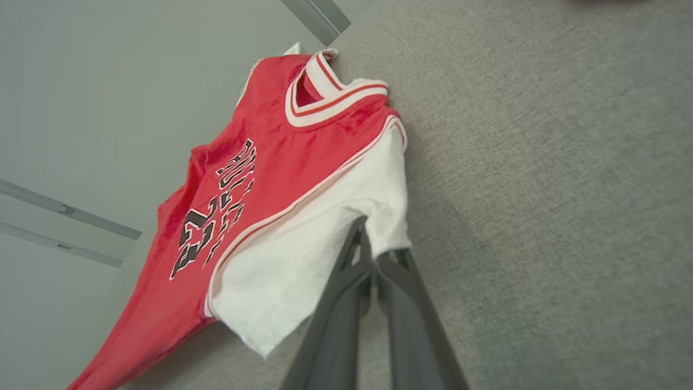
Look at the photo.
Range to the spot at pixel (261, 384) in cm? 19.1 centimetres
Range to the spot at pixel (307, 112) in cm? 25.5 centimetres
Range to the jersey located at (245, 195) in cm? 27.5 centimetres
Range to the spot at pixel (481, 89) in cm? 17.1 centimetres
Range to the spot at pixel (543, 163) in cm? 13.0 centimetres
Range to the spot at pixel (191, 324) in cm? 22.2 centimetres
